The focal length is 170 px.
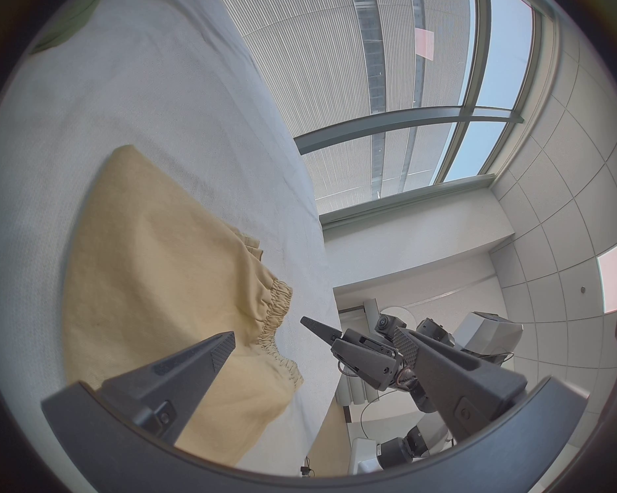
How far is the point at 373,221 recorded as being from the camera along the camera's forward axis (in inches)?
77.43

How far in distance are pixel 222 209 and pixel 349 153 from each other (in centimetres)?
142.8

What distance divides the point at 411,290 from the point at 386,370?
8.261 feet

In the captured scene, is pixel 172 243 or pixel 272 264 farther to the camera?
pixel 272 264

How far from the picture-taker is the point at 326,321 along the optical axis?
631 mm

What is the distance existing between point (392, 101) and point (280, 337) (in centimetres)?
163.3

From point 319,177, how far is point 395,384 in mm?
1629

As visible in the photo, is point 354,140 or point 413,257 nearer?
point 354,140

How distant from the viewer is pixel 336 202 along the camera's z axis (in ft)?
6.29

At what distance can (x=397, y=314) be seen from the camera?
7.093 ft

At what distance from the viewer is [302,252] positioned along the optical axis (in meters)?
0.56

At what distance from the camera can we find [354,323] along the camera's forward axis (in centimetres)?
231.9

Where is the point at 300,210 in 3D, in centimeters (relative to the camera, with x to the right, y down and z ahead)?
(-3.6, -15.2, 70.8)

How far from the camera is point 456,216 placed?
66.31 inches

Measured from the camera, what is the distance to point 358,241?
77.30 inches

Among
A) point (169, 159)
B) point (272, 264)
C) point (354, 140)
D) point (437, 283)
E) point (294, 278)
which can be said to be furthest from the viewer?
point (437, 283)

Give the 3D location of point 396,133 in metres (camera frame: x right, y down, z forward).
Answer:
(0.735, -0.955, 1.177)

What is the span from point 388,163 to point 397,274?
1236mm

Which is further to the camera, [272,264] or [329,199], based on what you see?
[329,199]

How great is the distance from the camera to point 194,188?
173 millimetres

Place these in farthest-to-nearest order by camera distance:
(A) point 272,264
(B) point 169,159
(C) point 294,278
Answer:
(C) point 294,278, (A) point 272,264, (B) point 169,159

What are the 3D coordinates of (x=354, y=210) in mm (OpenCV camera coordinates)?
(525, -413, 1898)

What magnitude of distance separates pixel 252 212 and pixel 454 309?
116.44 inches
